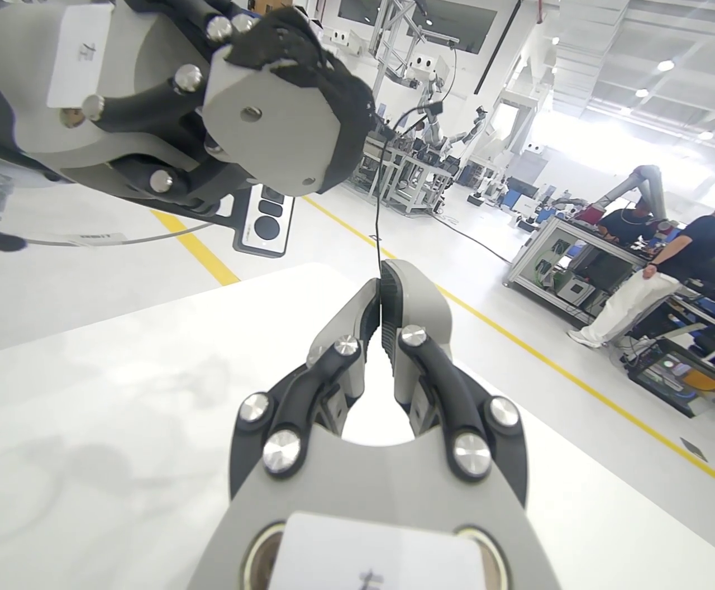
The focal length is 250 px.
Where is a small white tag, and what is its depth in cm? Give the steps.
Location: (324, 552)
Endpoints: (279, 551), (479, 551)
Span in the image = 479 − 279 = 200 px
Real span ≈ 3.6 cm
Depth = focal length × real span ÷ span in the image = 250 × 3.6 ÷ 200 = 4.5 cm
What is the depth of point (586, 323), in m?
2.677
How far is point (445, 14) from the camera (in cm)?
534.0
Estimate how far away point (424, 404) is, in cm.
7.7
